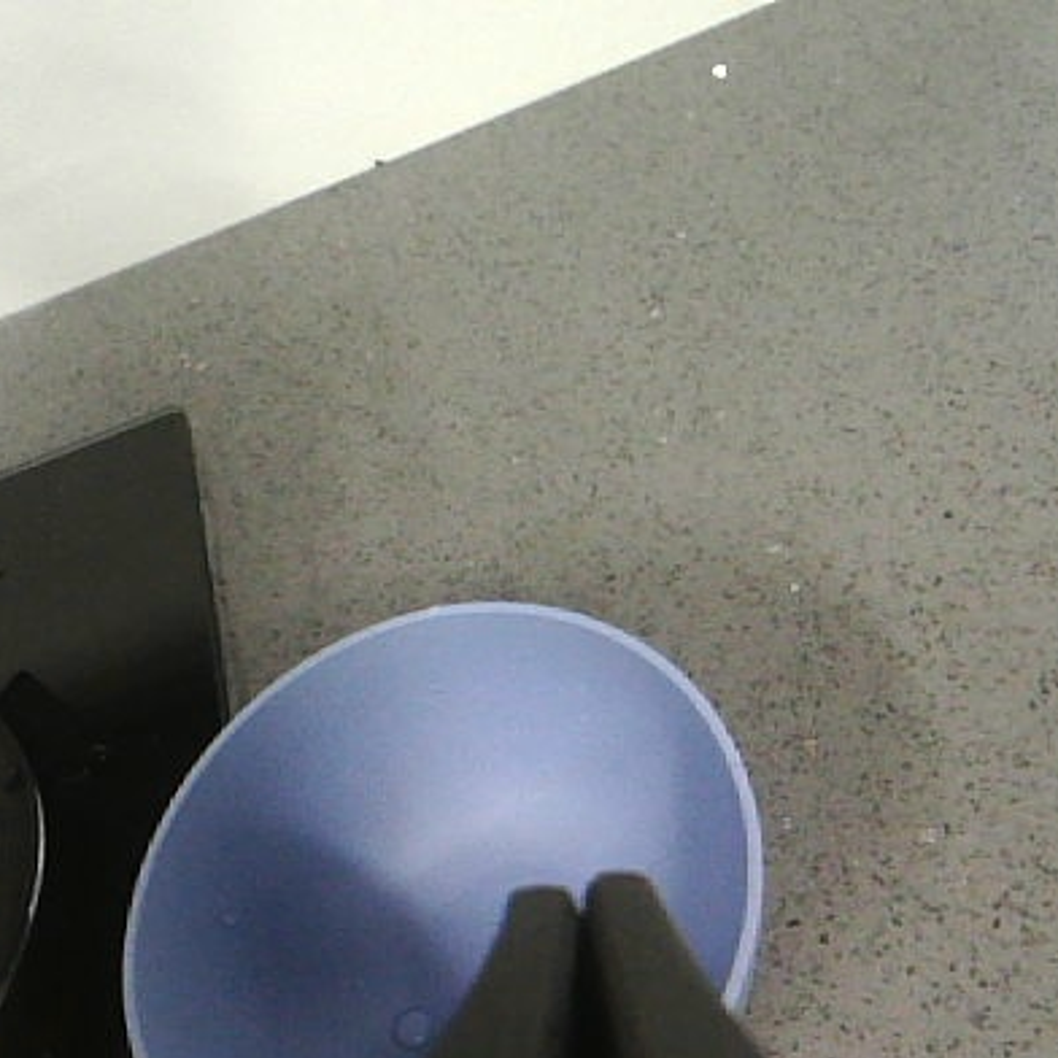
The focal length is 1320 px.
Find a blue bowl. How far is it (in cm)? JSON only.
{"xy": [468, 754], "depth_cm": 37.5}
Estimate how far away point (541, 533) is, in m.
0.443
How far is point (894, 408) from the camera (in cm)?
43.5
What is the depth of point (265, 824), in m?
0.343
